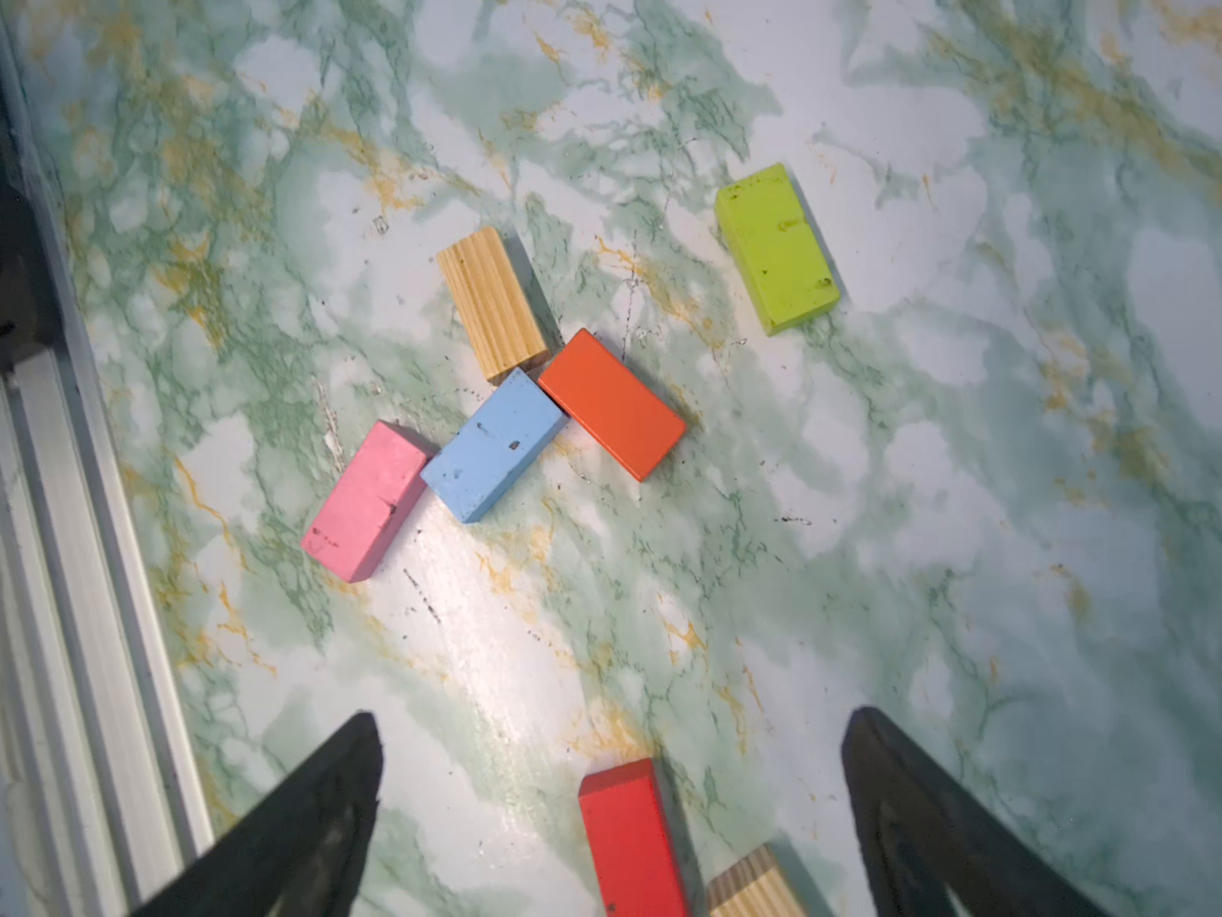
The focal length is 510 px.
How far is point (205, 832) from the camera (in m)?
0.23
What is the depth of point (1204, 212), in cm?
21.6
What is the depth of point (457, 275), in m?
0.23
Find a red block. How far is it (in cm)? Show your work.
Pixel: (632, 842)
Edges: (593, 856), (669, 836)
Size in the image = sqrt((669 - 593)^2 + (856 - 836)^2) = 79 px
Physical size: about 3.0 cm
Distance = focal length * physical size / size in the image = 510 * 3.0 / 79 = 19.4 cm
